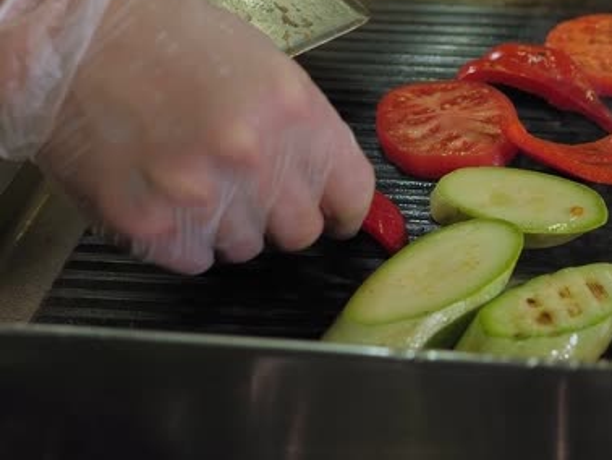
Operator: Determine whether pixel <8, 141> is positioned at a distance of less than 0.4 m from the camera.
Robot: nope
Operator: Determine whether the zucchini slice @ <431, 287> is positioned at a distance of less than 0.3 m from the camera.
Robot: nope
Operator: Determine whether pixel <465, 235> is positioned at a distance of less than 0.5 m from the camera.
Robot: nope
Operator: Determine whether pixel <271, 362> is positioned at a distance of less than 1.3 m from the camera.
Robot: yep
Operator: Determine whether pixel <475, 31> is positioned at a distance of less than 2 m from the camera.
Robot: yep
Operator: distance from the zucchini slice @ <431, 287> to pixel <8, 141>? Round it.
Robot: Straight line: 18 cm.
